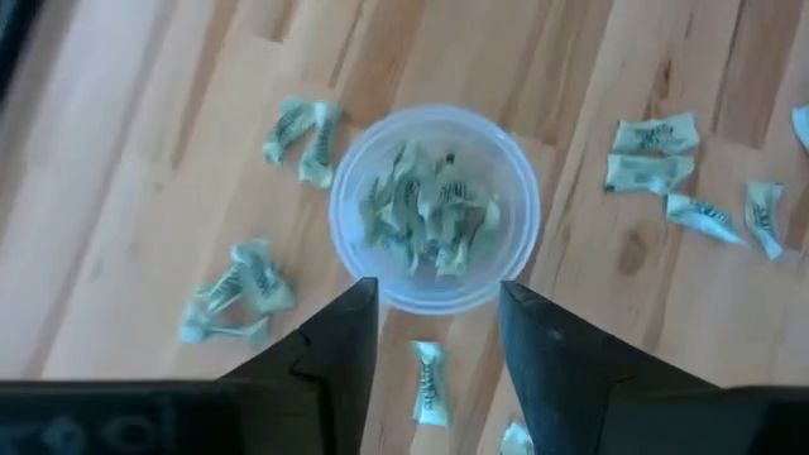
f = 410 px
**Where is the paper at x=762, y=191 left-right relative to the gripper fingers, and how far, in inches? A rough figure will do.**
right by 9 inches

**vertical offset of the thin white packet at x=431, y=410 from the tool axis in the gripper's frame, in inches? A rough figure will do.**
down by 6 inches

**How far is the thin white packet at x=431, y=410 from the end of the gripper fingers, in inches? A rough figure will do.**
approximately 8 inches

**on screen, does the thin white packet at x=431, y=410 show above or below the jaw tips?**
below

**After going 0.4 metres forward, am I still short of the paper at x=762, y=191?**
nope

